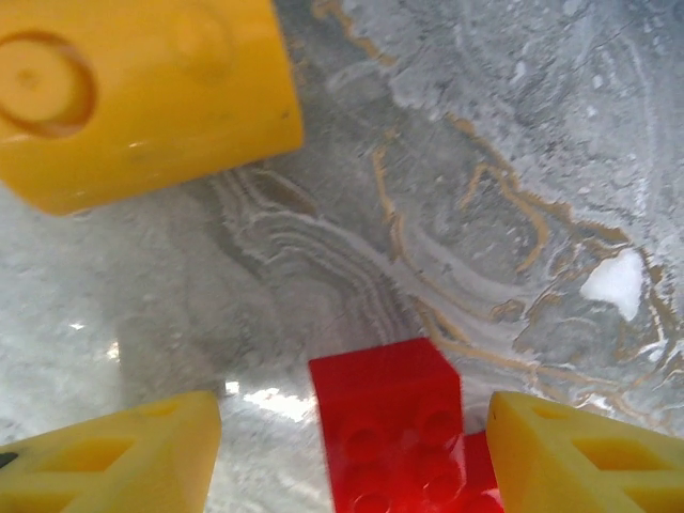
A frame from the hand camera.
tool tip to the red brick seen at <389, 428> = 0.9 centimetres
